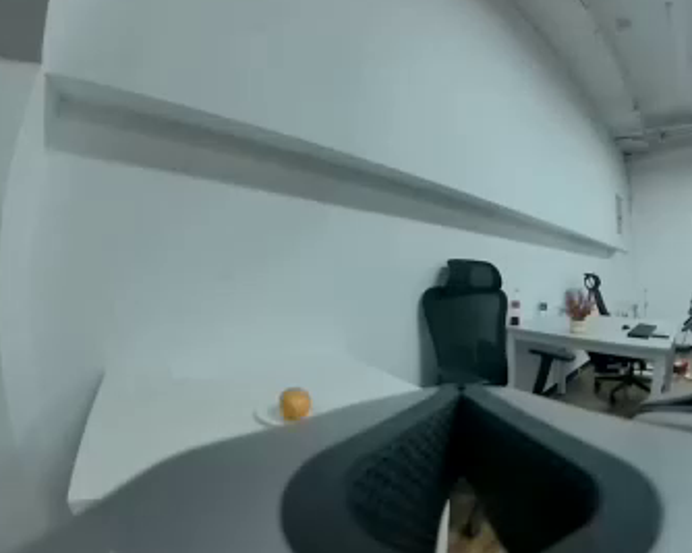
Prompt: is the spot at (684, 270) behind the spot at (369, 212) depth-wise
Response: yes

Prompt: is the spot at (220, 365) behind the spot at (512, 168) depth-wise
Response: no

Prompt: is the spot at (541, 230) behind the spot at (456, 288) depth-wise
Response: yes

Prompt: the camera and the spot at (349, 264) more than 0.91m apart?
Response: yes

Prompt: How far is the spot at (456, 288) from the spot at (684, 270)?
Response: Straight line: 4.01m.

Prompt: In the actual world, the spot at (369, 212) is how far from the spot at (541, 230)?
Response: About 1.52m, straight-line.

